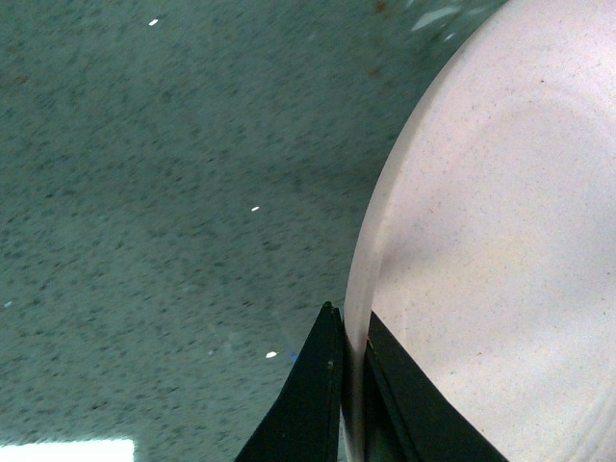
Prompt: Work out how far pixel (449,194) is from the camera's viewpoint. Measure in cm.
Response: From where the picture was taken, pixel (449,194) is about 11.4 centimeters away.

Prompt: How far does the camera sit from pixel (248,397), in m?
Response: Relative to the camera, pixel (248,397) sits at a depth of 0.209 meters.

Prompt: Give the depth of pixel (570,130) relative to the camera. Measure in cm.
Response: From where the picture was taken, pixel (570,130) is about 13.0 centimeters away.

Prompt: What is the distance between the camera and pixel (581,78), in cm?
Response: The distance from the camera to pixel (581,78) is 12.7 centimeters.

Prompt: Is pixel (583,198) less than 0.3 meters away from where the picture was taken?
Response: yes

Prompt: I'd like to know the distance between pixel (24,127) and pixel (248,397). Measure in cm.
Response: Measured point to point, pixel (24,127) and pixel (248,397) are 18.7 centimeters apart.

